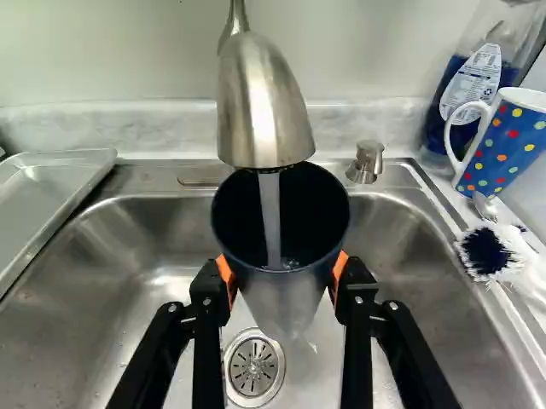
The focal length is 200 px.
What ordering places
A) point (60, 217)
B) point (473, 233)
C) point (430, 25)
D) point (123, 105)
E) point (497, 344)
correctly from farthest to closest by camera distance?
point (123, 105) > point (430, 25) > point (60, 217) > point (473, 233) > point (497, 344)

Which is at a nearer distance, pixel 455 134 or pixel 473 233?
pixel 473 233

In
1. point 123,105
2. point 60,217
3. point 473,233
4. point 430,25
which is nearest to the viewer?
point 473,233

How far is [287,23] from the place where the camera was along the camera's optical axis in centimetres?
29.4

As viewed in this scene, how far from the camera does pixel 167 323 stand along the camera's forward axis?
4.29 inches

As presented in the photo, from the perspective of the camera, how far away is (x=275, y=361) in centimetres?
36.1

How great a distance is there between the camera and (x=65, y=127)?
0.37 metres

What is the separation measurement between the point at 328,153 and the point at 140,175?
0.36m

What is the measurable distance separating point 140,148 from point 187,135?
10.4 cm

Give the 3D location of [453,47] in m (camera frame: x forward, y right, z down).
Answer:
(0.305, 0.268, -0.260)

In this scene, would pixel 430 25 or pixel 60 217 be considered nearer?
pixel 60 217

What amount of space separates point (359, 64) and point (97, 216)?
492 millimetres

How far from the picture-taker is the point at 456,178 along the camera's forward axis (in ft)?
1.07

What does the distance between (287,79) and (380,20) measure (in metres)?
0.32

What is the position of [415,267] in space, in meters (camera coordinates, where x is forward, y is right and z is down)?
(0.308, 0.203, 0.084)

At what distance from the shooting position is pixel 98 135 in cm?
38.1

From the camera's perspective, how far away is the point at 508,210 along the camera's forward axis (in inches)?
11.72

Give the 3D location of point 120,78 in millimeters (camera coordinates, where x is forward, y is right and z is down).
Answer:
(341, -278, -232)

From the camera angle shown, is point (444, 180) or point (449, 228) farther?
point (444, 180)

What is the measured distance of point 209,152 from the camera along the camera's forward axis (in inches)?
16.05

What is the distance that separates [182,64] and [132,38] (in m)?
0.08

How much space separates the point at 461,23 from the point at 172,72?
45.5 centimetres

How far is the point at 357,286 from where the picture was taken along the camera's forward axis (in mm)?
124
